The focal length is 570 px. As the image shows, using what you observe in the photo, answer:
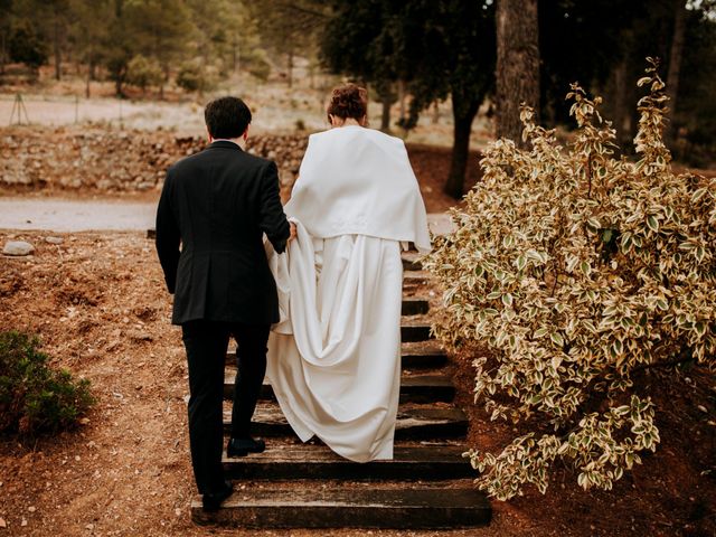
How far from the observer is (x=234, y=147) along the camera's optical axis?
10.5 ft

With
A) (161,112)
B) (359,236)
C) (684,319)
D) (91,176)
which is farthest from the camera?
(161,112)

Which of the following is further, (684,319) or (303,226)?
(303,226)

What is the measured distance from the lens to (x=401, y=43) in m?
12.4

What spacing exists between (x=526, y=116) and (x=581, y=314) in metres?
1.46

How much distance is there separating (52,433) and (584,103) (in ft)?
13.7

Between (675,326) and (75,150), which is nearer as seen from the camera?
(675,326)

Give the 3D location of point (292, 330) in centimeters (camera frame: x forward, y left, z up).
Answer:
(358, 41, -39)

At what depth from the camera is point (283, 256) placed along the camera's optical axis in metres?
3.57

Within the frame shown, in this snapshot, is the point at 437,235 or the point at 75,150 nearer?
the point at 437,235

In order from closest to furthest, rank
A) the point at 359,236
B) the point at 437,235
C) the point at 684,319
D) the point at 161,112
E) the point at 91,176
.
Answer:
1. the point at 684,319
2. the point at 359,236
3. the point at 437,235
4. the point at 91,176
5. the point at 161,112

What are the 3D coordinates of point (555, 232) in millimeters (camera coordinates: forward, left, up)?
(3695, -1270, 234)

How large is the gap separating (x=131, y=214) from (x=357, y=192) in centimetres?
803

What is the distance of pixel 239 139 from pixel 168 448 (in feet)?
7.28

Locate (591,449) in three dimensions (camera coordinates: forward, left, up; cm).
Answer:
(332, -135, -104)

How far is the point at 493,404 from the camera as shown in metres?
4.04

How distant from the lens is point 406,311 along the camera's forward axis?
5477mm

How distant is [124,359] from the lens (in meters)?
4.79

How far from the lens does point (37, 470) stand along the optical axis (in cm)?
374

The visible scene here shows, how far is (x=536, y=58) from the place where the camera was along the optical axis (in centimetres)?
654

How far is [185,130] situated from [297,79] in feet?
109

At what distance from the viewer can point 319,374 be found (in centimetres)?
362

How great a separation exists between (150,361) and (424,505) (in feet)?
8.52
